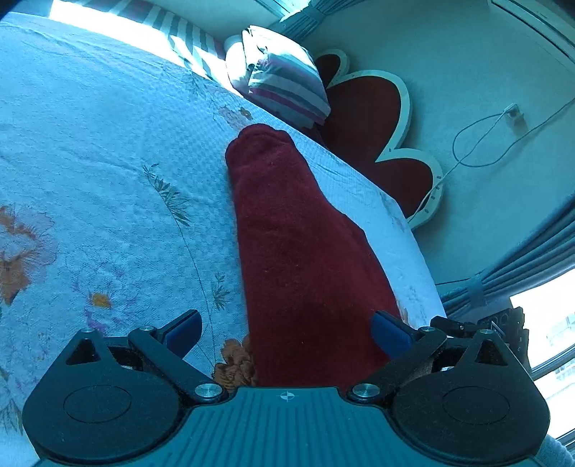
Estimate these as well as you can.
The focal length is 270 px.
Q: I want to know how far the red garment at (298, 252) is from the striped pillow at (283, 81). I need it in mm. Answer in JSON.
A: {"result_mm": 1160}
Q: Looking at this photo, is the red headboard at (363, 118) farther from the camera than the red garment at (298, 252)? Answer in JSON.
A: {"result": true}
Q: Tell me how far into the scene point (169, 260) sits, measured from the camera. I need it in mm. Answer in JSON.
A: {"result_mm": 172}
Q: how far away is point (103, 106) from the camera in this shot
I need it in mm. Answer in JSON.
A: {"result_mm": 179}
